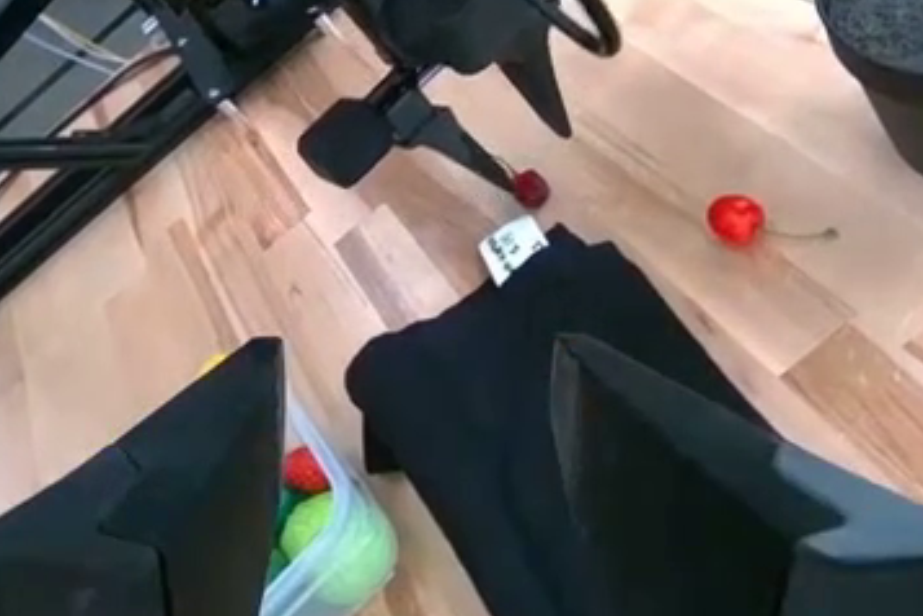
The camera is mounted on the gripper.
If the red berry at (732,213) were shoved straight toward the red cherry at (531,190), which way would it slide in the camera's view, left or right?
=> left
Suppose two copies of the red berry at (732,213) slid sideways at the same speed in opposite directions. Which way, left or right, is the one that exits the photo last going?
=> left
